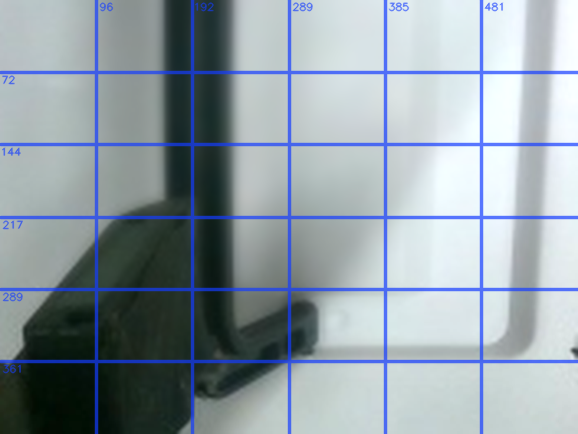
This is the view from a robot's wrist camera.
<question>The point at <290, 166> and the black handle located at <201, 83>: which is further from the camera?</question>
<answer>The point at <290, 166>.</answer>
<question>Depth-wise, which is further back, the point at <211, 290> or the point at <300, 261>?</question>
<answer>The point at <300, 261>.</answer>
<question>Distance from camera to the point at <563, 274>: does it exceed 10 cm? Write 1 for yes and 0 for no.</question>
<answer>1</answer>
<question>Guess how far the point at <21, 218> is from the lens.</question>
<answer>16.7 cm.</answer>
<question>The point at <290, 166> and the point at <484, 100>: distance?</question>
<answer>4.7 cm.</answer>
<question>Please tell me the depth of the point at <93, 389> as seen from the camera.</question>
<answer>7.2 cm.</answer>
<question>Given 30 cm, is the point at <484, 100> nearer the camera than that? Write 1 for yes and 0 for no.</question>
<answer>1</answer>
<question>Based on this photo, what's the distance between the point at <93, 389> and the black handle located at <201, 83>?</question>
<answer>5.9 cm.</answer>
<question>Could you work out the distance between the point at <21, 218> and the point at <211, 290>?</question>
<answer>7.3 cm.</answer>
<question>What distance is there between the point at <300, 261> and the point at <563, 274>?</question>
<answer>6.3 cm.</answer>
